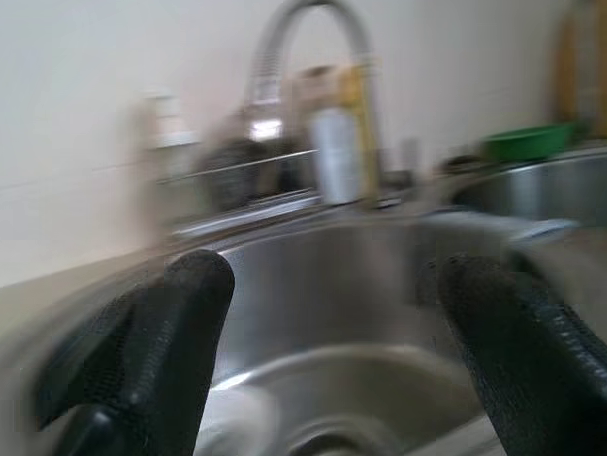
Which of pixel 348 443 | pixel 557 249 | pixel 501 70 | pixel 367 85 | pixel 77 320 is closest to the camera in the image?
pixel 557 249

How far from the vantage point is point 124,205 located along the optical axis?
525 millimetres

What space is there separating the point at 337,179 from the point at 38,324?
1.232ft

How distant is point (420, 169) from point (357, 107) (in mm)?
201

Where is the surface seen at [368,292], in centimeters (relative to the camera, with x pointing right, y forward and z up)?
(7.9, 49.4, -7.8)

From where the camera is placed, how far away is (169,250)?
494mm

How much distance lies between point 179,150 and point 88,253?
0.583ft

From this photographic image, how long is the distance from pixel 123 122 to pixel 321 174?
0.260 m

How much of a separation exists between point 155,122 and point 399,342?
395 mm

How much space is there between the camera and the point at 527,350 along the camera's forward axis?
0.067m

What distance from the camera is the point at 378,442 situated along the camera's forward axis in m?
0.402

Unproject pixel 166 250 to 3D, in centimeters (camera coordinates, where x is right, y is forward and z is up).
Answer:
(-16.5, 49.7, -2.7)

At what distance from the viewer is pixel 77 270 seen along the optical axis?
498mm

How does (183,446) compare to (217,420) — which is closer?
(183,446)

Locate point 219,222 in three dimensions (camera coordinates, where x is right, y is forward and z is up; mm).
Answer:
(-102, 501, 7)

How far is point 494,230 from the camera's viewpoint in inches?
14.22

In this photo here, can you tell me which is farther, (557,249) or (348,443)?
(348,443)

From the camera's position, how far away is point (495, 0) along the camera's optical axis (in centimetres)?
78.8

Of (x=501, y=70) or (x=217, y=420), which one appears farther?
(x=501, y=70)

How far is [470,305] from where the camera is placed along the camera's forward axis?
86 mm

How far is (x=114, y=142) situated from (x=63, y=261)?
0.161 m

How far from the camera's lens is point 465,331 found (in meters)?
0.088

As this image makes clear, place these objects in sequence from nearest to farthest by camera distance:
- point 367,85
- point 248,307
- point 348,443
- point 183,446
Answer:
point 183,446 → point 348,443 → point 248,307 → point 367,85
